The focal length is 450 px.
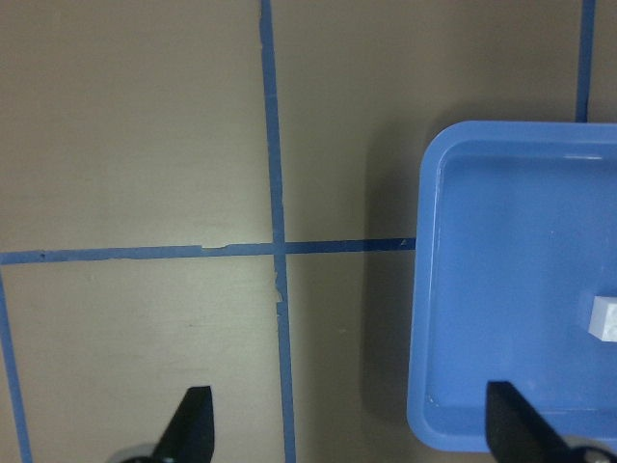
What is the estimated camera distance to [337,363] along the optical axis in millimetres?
385

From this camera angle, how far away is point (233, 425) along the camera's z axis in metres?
0.397

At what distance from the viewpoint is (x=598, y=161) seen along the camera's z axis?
0.351 meters

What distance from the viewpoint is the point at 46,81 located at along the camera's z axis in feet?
1.131

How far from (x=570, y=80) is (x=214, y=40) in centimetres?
27.3

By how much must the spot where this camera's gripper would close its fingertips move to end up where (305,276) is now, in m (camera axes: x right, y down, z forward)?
(-0.017, -0.022, 0.212)

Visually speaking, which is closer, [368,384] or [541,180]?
[541,180]

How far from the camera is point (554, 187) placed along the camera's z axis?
35.5cm

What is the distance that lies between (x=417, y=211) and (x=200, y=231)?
0.583 ft

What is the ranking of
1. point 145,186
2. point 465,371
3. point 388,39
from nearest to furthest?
1. point 388,39
2. point 145,186
3. point 465,371

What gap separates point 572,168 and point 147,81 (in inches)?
13.35

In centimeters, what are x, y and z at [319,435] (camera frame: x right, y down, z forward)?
(0.8, 18.0, 39.8)

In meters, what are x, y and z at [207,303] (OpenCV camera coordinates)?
(-0.087, 0.059, 0.377)

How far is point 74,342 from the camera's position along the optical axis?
384 mm

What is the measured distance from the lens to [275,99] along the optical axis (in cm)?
34.7

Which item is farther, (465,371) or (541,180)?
(465,371)

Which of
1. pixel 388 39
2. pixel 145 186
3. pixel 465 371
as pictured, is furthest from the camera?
pixel 465 371

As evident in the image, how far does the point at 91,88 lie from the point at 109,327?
19.6 centimetres

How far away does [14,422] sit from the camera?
0.398m

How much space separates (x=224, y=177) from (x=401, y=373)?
224 millimetres

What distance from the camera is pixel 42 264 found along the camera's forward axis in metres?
0.372

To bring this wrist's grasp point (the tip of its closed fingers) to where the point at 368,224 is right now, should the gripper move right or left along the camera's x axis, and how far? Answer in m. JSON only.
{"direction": "right", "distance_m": 0.034}

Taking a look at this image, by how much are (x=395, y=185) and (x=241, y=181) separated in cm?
12.3

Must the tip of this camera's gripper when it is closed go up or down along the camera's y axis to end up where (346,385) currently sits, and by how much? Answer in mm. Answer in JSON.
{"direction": "down", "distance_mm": 75}

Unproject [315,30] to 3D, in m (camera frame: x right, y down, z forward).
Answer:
(0.003, -0.153, 0.337)

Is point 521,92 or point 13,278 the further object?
point 13,278

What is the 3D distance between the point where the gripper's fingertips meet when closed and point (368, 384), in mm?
243
